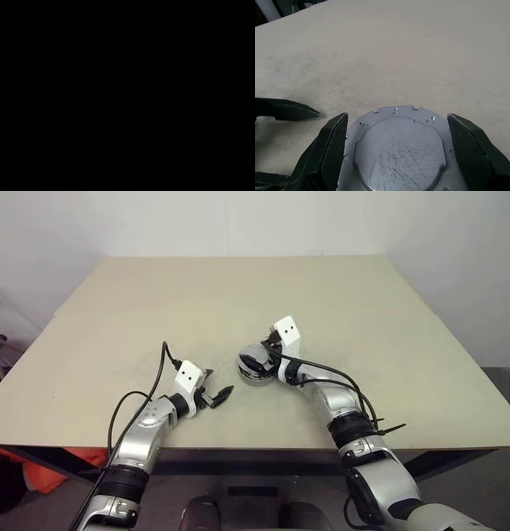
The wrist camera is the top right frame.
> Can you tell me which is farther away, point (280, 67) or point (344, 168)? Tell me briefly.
Point (280, 67).
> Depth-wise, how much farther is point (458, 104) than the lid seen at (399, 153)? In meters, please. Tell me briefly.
It's 0.066 meters farther away.
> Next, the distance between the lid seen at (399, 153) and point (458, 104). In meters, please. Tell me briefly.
About 0.098 meters.
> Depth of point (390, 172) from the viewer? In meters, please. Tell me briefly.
The depth is 0.087 meters.
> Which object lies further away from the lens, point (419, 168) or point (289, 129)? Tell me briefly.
My answer is point (289, 129).
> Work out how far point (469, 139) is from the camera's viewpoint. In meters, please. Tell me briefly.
It's about 0.078 meters away.
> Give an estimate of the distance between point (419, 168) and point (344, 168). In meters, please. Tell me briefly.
I get 0.045 meters.
